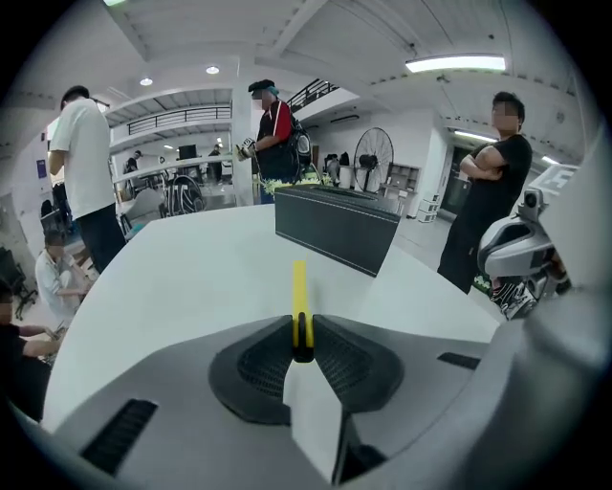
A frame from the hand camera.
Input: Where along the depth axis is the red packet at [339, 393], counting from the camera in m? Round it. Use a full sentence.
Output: I can't spot any red packet.
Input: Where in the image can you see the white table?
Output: [192, 259]
